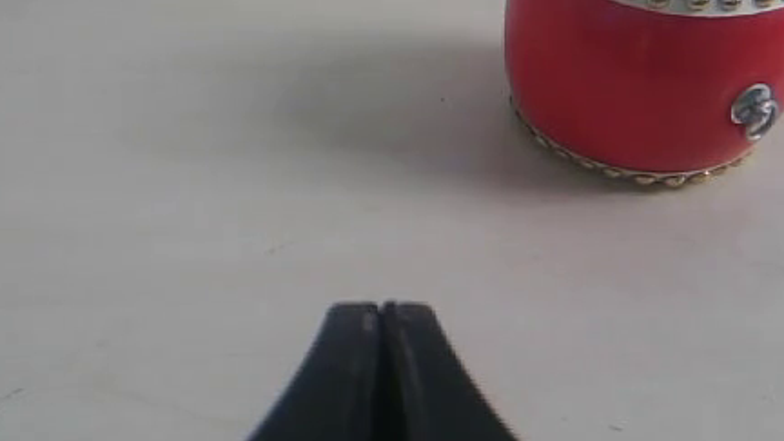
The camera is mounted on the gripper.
Is the drum sitting left or right of the fingertips?
Answer:
right
Question for the scene: gripper goes 19 cm ahead in its facing direction — is the drum still beyond it? (Y/N)
Answer:
Y
